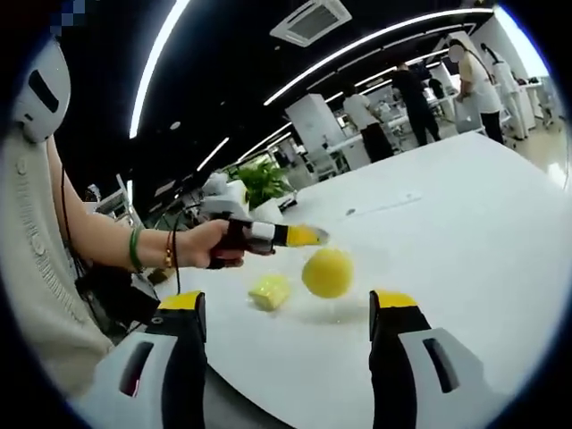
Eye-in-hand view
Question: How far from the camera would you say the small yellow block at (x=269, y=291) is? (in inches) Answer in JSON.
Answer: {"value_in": 15.1}

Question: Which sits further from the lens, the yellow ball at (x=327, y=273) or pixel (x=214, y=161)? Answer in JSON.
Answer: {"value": "pixel (x=214, y=161)"}

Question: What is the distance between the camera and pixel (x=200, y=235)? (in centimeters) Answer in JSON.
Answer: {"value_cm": 25.5}

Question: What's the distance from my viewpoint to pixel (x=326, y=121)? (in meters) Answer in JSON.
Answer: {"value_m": 4.998}

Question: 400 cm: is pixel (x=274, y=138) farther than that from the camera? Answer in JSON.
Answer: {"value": true}

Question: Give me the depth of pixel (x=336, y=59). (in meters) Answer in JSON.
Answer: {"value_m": 3.581}

